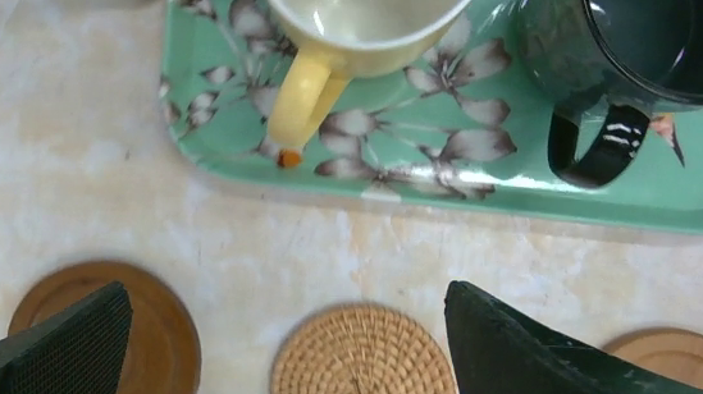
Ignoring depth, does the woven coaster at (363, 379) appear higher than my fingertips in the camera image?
No.
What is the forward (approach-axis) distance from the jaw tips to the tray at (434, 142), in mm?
Approximately 131mm.
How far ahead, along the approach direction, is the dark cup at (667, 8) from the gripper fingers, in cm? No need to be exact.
The dark cup at (667, 8) is 16cm ahead.
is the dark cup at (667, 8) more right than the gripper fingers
Yes
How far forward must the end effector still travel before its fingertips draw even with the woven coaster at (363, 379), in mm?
Looks like 45mm.
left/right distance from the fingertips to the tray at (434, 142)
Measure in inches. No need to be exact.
From here, 3in to the right.
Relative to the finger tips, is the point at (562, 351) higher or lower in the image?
In the image, the point at (562, 351) appears lower than the finger tips.
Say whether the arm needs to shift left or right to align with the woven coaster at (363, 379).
For the woven coaster at (363, 379), it's right.
